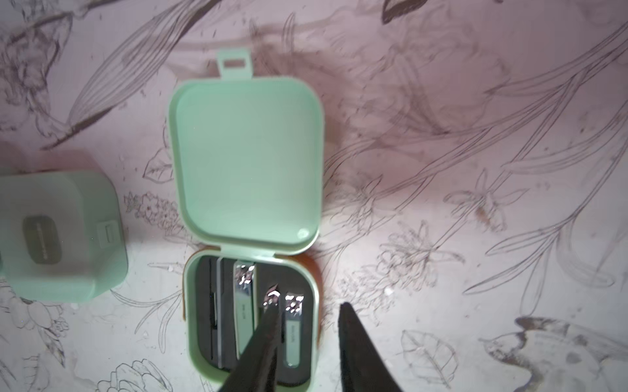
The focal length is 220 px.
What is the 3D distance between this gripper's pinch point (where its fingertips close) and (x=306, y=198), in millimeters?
76

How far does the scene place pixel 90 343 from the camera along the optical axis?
0.230m

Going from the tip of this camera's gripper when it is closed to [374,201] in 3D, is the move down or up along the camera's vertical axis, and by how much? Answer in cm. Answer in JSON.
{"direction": "up", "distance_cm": 4.4}

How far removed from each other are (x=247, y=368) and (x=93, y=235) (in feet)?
0.654

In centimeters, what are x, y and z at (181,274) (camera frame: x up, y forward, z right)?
(-7.0, 19.8, -11.5)

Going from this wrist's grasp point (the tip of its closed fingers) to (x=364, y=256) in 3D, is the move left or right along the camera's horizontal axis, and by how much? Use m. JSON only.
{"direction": "right", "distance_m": 0.040}

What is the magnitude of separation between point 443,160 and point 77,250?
0.288 metres

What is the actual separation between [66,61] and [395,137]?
0.286m

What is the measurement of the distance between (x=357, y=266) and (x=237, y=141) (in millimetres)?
121

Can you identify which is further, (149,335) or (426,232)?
(149,335)

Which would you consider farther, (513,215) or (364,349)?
(513,215)

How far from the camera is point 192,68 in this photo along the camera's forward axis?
0.171 meters

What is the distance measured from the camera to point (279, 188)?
0.157 meters

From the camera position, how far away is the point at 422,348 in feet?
0.529

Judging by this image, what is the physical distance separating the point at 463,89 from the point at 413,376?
0.192 metres

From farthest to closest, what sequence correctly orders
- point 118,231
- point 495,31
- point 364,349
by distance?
1. point 118,231
2. point 495,31
3. point 364,349

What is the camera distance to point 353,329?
0.254ft

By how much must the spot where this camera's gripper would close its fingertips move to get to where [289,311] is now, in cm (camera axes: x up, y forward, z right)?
(-3.3, 7.0, -1.6)

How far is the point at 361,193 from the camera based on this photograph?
15.7 cm

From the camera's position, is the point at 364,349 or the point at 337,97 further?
the point at 337,97

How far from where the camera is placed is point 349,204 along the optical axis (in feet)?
0.525

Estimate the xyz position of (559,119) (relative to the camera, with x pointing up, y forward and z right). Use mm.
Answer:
(40, 130, 148)

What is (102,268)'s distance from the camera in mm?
186

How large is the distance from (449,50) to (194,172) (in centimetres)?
18.7

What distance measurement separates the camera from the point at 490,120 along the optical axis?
0.137 m

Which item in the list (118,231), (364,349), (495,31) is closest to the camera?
(364,349)

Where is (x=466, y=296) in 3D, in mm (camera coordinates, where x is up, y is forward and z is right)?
(-68, 151, 108)
